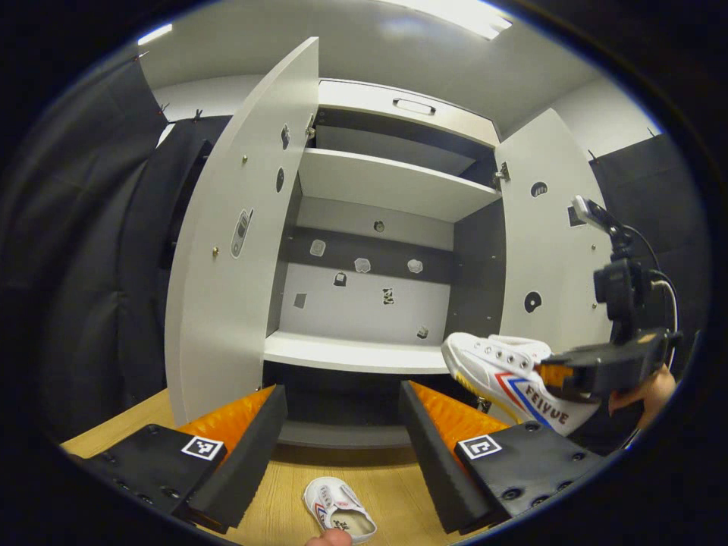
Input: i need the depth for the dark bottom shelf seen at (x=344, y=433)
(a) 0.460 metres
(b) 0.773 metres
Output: a
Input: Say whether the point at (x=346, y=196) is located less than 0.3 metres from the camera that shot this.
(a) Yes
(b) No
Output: b
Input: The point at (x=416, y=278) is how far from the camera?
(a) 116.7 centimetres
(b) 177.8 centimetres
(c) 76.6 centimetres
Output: c
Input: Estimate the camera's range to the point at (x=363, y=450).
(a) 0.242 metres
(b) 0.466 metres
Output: b
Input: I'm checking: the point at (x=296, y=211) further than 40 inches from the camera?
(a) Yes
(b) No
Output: b
